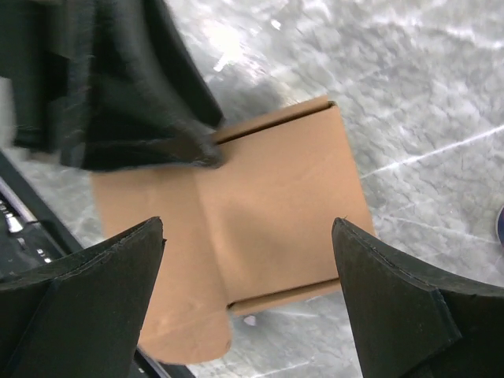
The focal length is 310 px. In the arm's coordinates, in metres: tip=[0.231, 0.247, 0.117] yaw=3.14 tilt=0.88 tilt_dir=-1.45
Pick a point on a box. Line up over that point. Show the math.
Box: pixel (247, 224)
Going straight down, the gripper lands at: (261, 216)
Gap right in the picture ~ -0.008 m
Gap up in the picture ~ -0.005 m
Picture right, in the arm's axes = (cos(yaw), sin(yaw)) = (cos(3.14), sin(3.14)) = (-1.000, 0.002)
Picture up, in the arm's axes = (-sin(yaw), cos(yaw)) = (-0.002, -1.000)
Move = gap right * picture right + gap up * picture up = -0.008 * (-1.000, 0.002) + (-0.005) * (-0.002, -1.000) = (0.008, 0.005) m
Target = tip + move = (0.231, 0.247) + (0.008, 0.005) = (0.239, 0.252) m
Distance to move = sqrt(0.008**2 + 0.005**2) = 0.009 m
Lined up before moving (within 0.02 m)? 0.009 < 0.02, so yes
